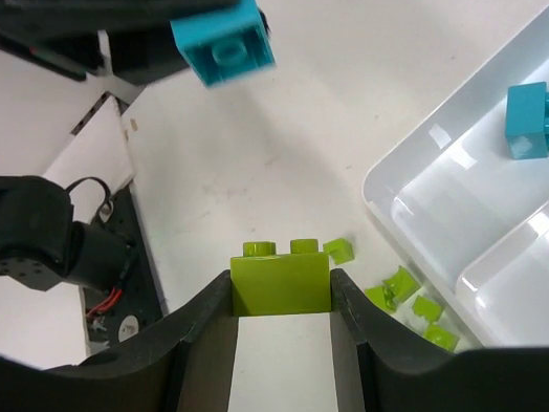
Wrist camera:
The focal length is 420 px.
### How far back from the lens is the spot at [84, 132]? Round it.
Roughly 0.66 metres from the viewpoint.

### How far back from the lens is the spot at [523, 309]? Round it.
Roughly 0.21 metres from the viewpoint.

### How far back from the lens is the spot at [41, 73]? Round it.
Roughly 0.61 metres from the viewpoint.

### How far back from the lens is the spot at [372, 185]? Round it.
Roughly 0.26 metres from the viewpoint.

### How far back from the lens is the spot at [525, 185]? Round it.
Roughly 0.24 metres from the viewpoint.

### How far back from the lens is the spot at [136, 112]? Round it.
Roughly 0.59 metres from the viewpoint.

